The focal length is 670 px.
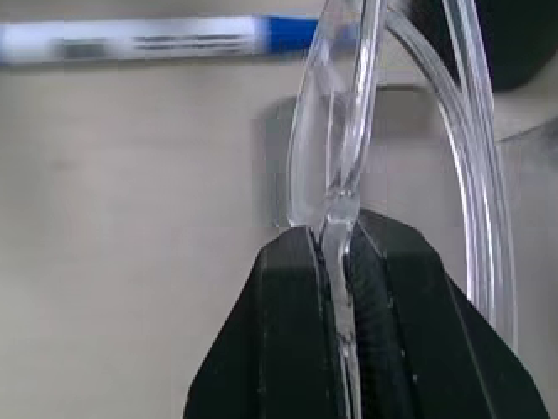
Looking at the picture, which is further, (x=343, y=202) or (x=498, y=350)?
(x=343, y=202)

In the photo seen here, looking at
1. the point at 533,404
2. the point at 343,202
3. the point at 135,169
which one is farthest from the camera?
the point at 135,169

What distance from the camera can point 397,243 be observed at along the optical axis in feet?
0.269

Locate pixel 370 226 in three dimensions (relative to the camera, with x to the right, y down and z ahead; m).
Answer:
(0.012, 0.002, 0.087)

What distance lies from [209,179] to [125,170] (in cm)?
2.6

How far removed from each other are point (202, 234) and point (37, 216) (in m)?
0.048

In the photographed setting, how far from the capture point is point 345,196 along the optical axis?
0.324 ft

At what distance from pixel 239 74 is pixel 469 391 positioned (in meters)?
0.172

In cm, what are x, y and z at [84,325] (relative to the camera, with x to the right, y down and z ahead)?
(-5.3, 3.2, 18.0)

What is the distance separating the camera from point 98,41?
8.58 inches

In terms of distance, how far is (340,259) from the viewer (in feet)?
0.286

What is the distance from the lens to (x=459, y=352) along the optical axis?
0.066 meters

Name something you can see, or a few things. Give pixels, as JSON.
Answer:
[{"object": "glasses", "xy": [358, 96]}]

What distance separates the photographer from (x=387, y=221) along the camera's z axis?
8.8cm

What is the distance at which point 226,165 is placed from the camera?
205 millimetres

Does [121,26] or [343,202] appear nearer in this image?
[343,202]

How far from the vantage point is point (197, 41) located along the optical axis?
8.70 inches
